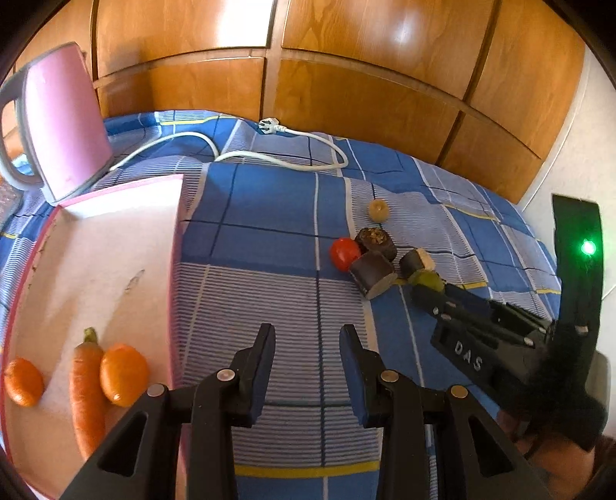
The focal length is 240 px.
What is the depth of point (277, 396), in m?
0.134
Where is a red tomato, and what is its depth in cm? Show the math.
Position in the image: (345, 250)
Endpoints: (334, 264), (354, 240)
Size in the image = √((354 - 334)² + (264 - 240)²) = 31 px
Physical size ≈ 2.8 cm
Distance from the camera = focal length × physical size / size in the image = 240 × 2.8 / 31 = 21.7 cm
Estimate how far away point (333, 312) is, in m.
0.182
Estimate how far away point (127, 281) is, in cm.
15.6
